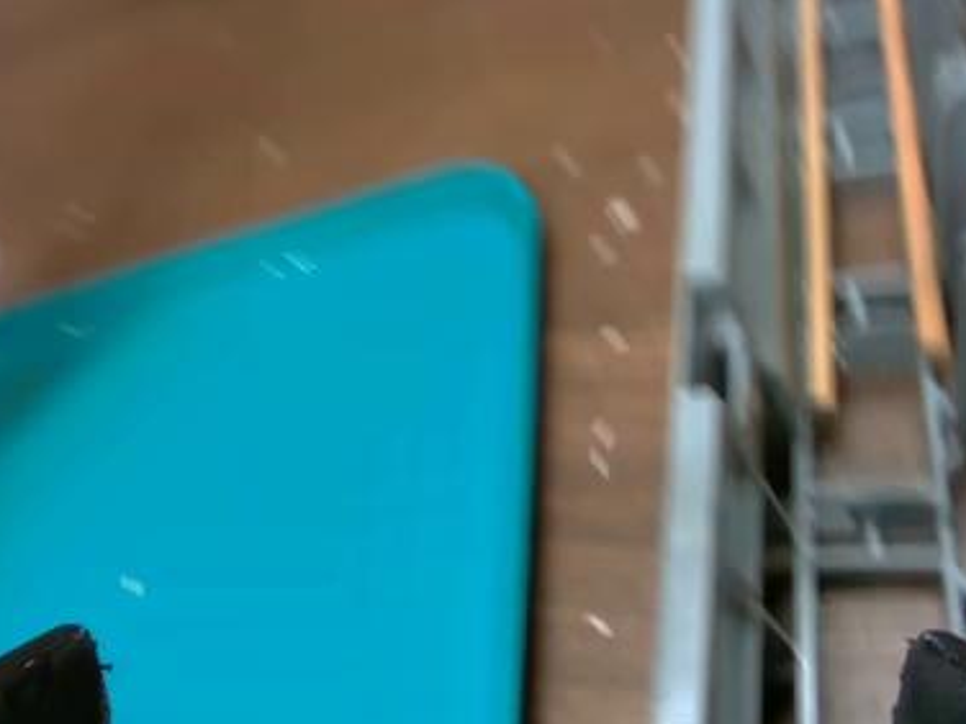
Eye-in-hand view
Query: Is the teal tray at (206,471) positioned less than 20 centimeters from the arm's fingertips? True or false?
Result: False
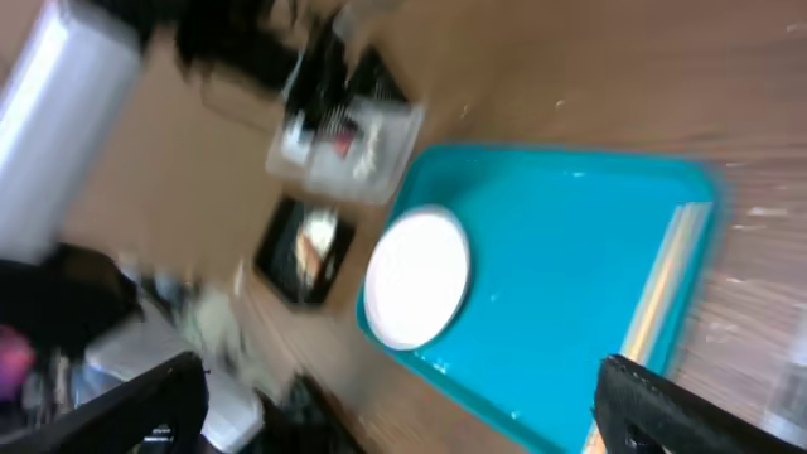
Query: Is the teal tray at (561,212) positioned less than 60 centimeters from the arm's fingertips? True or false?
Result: True
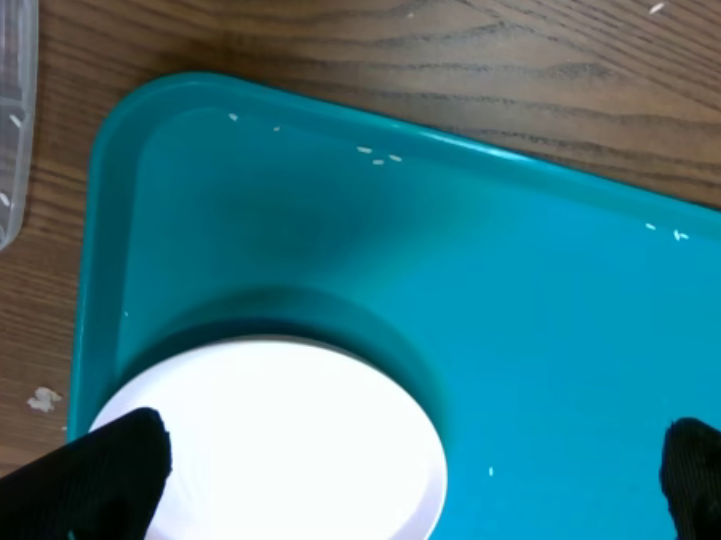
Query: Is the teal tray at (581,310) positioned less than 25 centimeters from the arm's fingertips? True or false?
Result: True
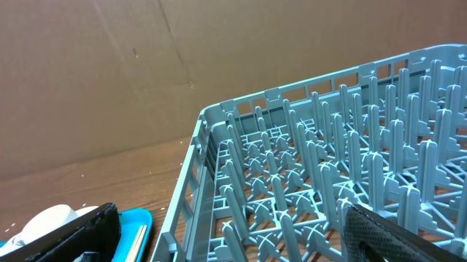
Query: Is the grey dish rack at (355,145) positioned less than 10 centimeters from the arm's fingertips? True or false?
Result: False
